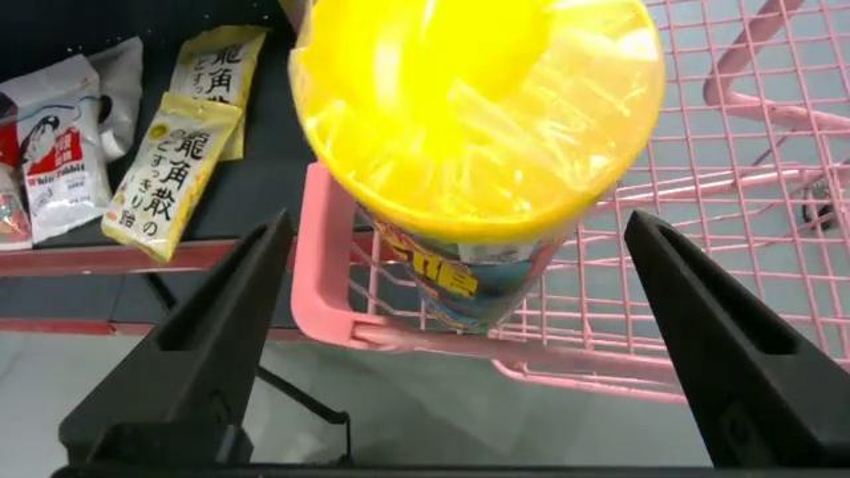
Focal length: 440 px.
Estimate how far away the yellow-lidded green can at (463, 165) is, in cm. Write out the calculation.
Real span ≈ 5.0 cm
Edge pixels: (326, 165), (628, 165)
Span in the image = 628 - 326 = 302 px
Distance = focal length * real span / span in the image = 440 * 5.0 / 302 = 7.3 cm
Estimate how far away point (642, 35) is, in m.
0.073
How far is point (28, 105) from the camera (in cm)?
56.5
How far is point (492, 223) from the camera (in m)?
0.071
